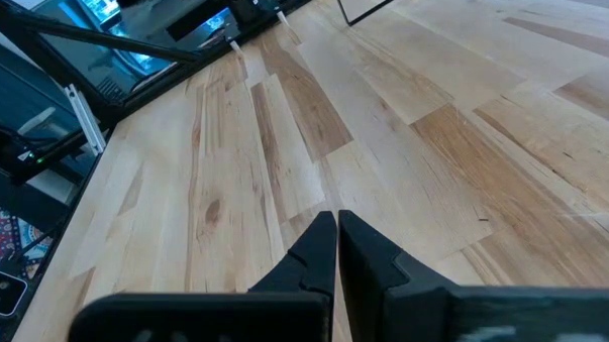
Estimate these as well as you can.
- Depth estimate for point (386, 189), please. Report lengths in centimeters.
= 24.2
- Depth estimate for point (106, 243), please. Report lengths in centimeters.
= 38.0
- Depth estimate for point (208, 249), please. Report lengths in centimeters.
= 28.9
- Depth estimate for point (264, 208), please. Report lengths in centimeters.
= 29.2
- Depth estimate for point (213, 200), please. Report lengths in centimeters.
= 33.6
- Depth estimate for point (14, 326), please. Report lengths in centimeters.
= 34.7
